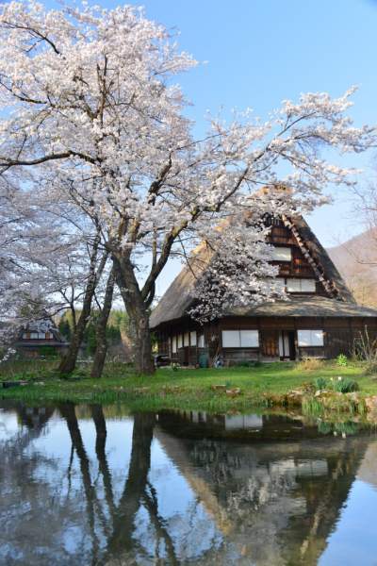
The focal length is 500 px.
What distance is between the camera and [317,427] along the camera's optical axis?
27.8ft

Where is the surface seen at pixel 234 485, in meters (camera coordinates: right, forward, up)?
(0.47, 5.12, -2.08)

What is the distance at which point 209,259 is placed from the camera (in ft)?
77.6

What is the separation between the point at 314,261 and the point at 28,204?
54.8 feet

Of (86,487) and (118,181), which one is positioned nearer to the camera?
(86,487)

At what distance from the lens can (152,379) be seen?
50.2 feet

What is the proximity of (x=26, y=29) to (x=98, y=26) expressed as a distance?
2.29 m

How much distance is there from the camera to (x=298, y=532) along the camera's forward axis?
3787mm

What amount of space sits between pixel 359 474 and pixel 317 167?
34.0 feet

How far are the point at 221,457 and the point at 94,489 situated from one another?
1967 millimetres

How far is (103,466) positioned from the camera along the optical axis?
19.9ft

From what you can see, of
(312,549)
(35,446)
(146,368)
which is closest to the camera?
(312,549)

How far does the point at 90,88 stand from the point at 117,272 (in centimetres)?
591

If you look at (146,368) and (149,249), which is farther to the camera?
(149,249)

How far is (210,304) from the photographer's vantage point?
2333 cm

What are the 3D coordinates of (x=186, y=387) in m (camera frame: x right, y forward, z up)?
(-0.06, 13.53, -2.83)

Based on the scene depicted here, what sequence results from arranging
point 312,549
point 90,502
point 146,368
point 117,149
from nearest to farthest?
point 312,549 → point 90,502 → point 117,149 → point 146,368

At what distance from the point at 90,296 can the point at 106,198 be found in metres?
8.05

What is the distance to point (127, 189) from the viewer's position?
13.4m

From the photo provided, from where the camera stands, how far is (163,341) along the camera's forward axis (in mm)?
37438

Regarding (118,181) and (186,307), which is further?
(186,307)

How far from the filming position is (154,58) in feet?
49.1

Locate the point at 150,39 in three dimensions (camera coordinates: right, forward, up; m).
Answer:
(-1.10, 14.32, 7.00)
